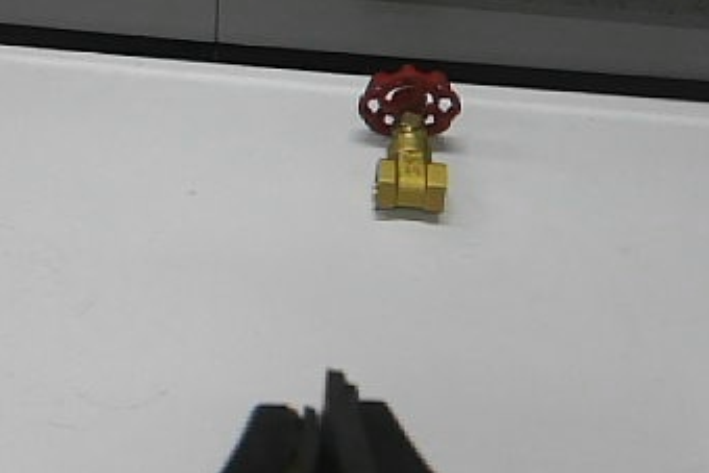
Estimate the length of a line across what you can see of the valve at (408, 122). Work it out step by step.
Real span ≈ 7.4 cm
Edges: (404, 206), (411, 64)
Apparent span = √((411 − 404)² + (206 − 64)²) = 142 px
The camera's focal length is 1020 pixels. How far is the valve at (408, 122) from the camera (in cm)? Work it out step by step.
Distance = focal length × real span ÷ apparent span = 1020 × 7.4 ÷ 142 = 53.2 cm
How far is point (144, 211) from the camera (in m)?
0.492
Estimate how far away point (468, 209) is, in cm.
51.1
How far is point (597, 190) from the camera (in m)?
0.530
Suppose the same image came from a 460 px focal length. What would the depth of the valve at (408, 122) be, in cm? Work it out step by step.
Distance = focal length × real span ÷ apparent span = 460 × 7.4 ÷ 142 = 24.0 cm
